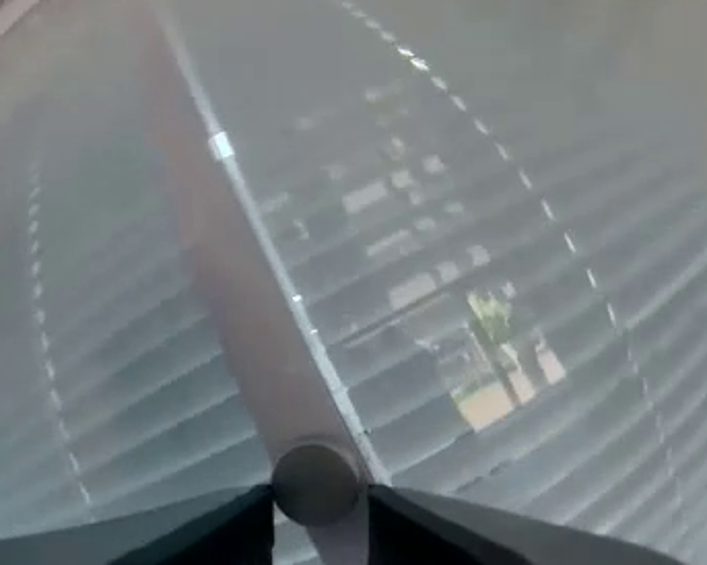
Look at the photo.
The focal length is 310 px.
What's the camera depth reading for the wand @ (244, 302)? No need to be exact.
13 centimeters
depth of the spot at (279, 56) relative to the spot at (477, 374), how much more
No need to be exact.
8 centimeters
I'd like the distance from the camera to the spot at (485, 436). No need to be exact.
14 centimeters
